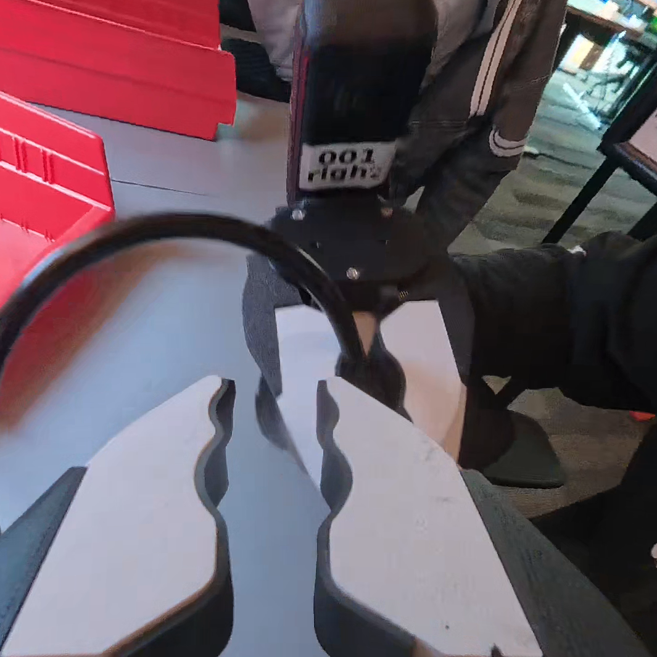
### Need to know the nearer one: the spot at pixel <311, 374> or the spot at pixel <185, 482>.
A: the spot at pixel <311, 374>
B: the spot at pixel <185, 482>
B: the spot at pixel <185, 482>

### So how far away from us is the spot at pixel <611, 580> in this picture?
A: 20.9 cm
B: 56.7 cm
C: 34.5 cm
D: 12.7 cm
C: 34.5 cm

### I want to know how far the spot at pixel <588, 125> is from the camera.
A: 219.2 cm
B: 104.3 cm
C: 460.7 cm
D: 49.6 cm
C: 460.7 cm

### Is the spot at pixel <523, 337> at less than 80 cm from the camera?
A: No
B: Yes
B: Yes

